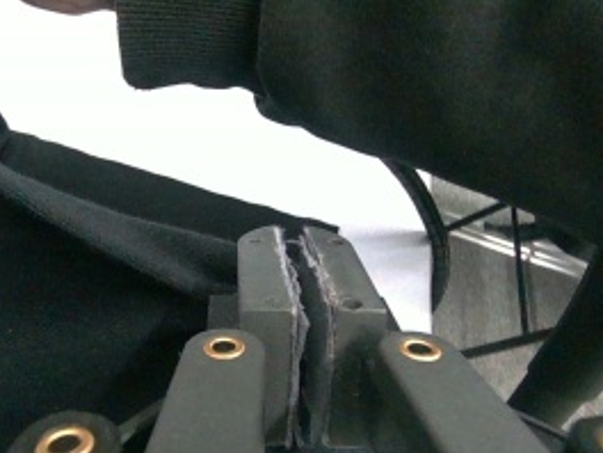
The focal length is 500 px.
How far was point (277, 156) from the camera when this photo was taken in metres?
0.324

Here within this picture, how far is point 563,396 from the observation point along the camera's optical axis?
1.537ft

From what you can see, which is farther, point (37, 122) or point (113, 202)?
point (37, 122)

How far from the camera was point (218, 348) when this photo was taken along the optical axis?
2.83 inches

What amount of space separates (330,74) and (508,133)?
62mm

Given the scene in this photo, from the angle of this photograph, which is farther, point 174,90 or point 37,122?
point 174,90

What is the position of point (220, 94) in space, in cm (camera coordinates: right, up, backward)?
(-5.9, 9.4, -35.5)

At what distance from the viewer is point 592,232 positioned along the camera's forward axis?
201mm

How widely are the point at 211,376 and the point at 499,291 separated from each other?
124.3 cm

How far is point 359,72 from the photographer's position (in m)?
0.166

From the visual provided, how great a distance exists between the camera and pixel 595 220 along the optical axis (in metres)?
0.194

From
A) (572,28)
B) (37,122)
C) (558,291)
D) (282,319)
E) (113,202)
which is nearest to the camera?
(282,319)

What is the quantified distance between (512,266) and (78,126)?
1188 millimetres

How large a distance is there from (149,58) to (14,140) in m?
0.148

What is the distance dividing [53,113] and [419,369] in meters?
0.298

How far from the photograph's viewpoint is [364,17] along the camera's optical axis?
15.6 centimetres

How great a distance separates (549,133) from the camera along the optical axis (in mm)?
172

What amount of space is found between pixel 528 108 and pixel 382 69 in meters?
0.048

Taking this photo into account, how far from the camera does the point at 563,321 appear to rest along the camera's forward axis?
43.6cm

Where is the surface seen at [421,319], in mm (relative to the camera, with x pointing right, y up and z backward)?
(61, -48, -264)

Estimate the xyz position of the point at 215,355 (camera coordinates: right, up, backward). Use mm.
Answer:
(-12, -18, -69)

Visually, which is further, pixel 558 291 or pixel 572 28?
pixel 558 291

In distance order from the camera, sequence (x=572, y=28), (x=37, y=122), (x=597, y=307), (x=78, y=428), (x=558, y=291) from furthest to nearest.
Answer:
1. (x=558, y=291)
2. (x=597, y=307)
3. (x=37, y=122)
4. (x=572, y=28)
5. (x=78, y=428)
